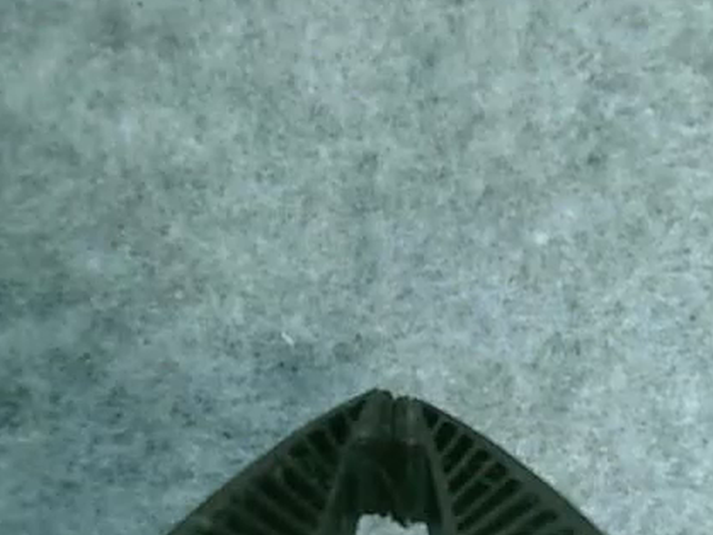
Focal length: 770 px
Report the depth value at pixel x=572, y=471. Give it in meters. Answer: 0.14 m
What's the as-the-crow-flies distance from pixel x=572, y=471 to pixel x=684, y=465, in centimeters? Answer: 2 cm
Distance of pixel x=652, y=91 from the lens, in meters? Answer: 0.14 m
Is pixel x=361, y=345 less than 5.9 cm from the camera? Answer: no
